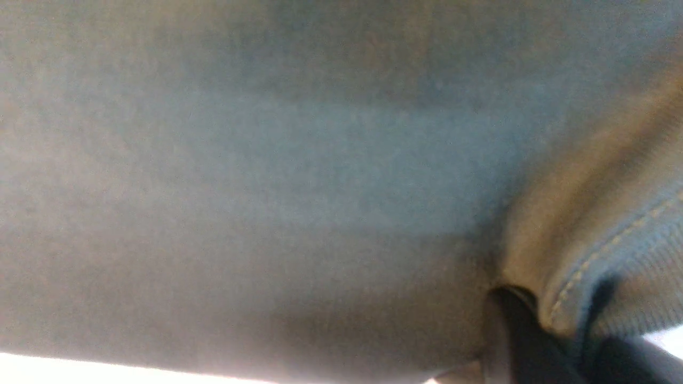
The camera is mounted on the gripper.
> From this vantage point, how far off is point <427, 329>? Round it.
0.12 meters.
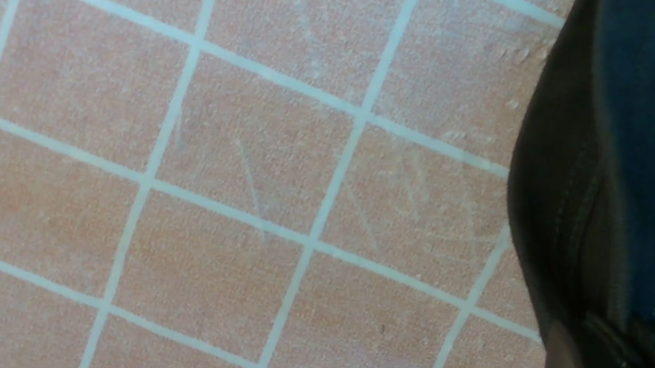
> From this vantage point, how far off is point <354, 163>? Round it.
0.18 meters.
